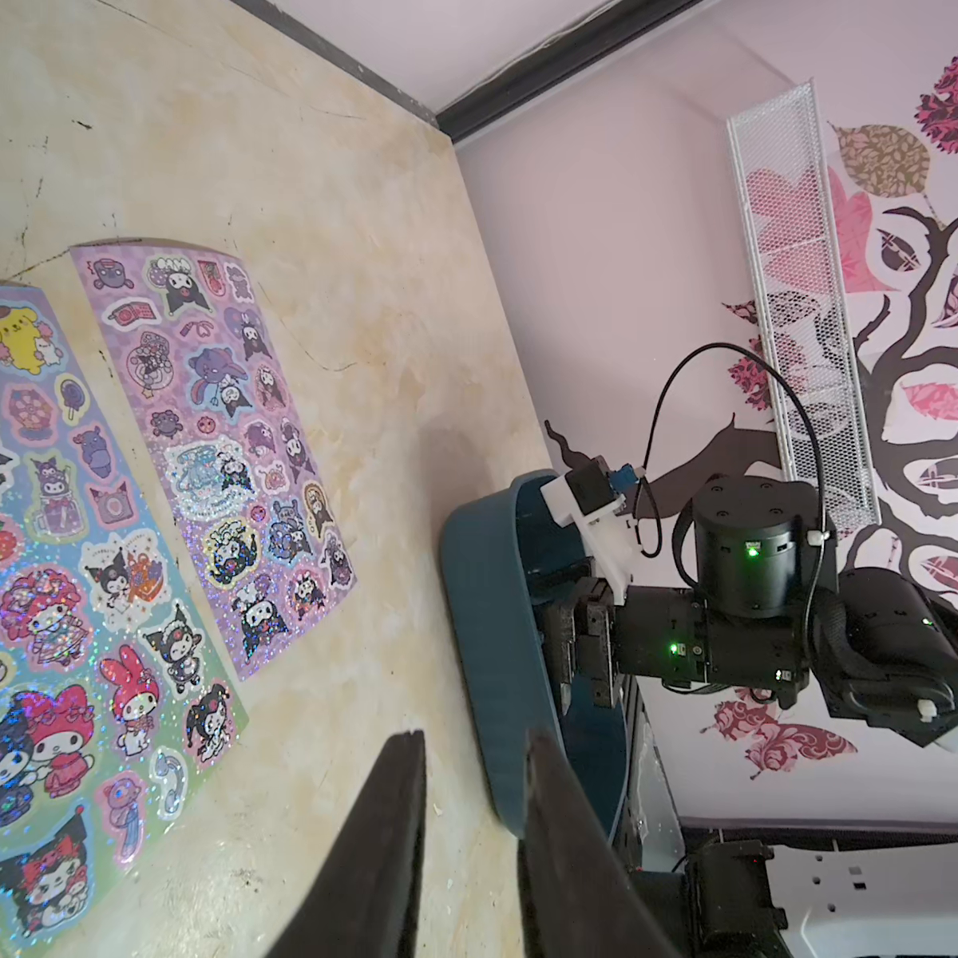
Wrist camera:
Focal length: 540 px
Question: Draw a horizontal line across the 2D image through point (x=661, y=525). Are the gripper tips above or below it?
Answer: Below.

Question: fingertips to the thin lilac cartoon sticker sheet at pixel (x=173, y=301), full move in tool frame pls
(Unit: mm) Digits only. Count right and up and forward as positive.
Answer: -123, 42, 169

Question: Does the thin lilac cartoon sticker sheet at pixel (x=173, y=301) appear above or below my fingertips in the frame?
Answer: Above.

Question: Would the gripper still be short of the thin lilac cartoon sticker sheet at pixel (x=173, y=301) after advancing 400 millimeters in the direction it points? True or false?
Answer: False.

